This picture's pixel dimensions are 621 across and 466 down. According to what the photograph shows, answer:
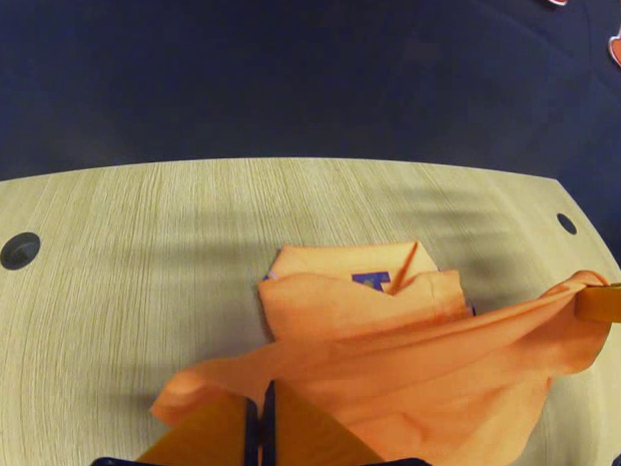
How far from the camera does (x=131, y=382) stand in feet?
0.661

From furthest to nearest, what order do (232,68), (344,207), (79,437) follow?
(344,207), (232,68), (79,437)

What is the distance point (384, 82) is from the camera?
34.9 cm

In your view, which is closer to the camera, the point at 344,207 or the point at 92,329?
the point at 92,329

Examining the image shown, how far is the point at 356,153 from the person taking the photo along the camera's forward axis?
454 millimetres

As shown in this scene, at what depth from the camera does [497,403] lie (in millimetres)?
220

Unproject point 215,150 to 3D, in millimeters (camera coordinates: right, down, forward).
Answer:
(-125, -129, 409)

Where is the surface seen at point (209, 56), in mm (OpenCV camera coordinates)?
(-101, -224, 292)

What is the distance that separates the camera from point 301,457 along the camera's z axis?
7.4 centimetres

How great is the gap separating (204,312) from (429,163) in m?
0.445

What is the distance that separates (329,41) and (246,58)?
9.5cm

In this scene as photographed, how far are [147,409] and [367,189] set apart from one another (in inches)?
14.96

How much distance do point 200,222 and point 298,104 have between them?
0.671 ft

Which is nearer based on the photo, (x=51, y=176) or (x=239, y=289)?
(x=239, y=289)

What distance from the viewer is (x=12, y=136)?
0.288 metres

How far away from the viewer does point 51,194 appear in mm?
344

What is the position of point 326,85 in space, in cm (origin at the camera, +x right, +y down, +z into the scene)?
(2.5, -20.2, 35.1)

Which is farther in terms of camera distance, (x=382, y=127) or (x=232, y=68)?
(x=382, y=127)

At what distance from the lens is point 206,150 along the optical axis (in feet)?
1.333

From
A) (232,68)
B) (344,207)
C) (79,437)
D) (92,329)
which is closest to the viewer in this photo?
(79,437)

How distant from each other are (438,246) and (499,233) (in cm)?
13.4

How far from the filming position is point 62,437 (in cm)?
14.5

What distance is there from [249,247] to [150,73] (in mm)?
256
